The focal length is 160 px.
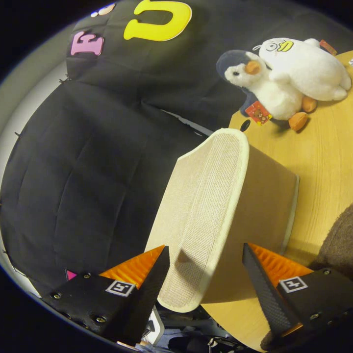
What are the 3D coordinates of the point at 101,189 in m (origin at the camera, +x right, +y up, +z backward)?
(-0.428, -0.078, -0.838)

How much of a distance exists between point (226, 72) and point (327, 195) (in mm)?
295

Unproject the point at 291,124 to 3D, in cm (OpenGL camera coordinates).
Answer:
(22.1, 12.3, -24.4)

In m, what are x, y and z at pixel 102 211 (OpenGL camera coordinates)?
(-0.430, -0.218, -0.829)

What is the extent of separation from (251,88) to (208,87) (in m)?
0.447

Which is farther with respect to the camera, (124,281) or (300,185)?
(300,185)

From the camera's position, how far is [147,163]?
0.898 meters

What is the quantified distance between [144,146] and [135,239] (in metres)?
0.614

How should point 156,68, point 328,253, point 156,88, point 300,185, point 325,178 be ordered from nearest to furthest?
point 328,253
point 325,178
point 300,185
point 156,68
point 156,88

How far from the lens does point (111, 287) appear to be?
63mm

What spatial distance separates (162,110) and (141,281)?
3.280 feet

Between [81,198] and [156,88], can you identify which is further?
[81,198]

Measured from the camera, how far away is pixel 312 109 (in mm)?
205

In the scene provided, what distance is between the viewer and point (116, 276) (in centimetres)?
8.4

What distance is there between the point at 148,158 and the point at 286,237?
81.7 centimetres

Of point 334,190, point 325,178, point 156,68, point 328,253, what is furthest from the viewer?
point 156,68

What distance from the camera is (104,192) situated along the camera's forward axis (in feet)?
2.758

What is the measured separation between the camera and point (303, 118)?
0.714 feet

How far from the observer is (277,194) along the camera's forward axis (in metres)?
0.176

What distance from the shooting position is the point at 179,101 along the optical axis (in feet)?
2.573

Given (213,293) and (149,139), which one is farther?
(149,139)

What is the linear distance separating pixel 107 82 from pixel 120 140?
0.452 metres

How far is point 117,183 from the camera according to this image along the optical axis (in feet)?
2.822
